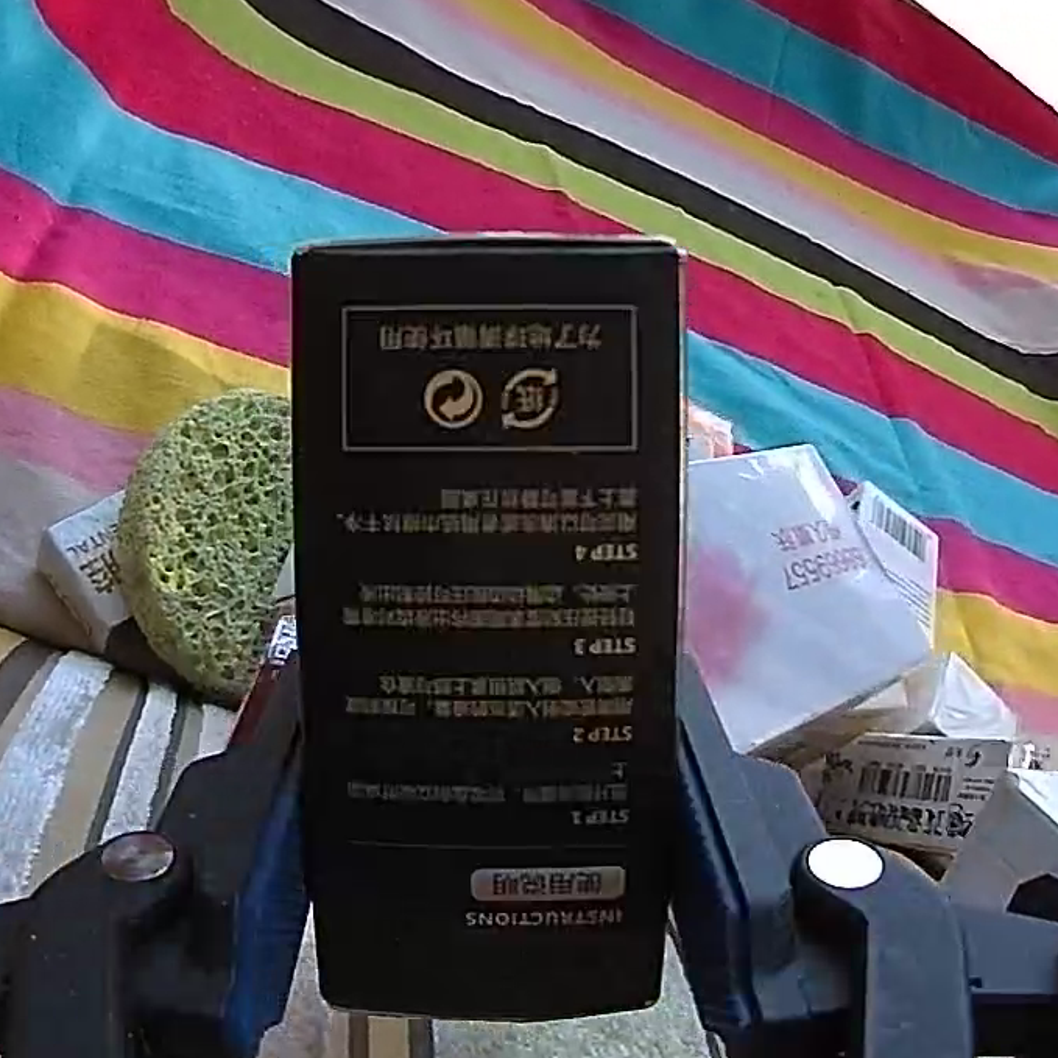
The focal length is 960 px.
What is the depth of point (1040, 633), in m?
0.396
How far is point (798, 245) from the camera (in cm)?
54.3
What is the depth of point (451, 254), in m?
0.090
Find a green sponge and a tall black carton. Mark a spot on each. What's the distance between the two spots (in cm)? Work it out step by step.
Green sponge: at (206, 549), depth ≈ 20.8 cm
Tall black carton: at (485, 519), depth ≈ 9.0 cm
Offset in the image plane ≈ 6.5 cm
Depth offset = 20.8 − 9.0 = 11.8 cm
Straight-line distance = √(offset in the image plane² + depth offset²) = √(6.5² + 11.8²) = 13.5 cm
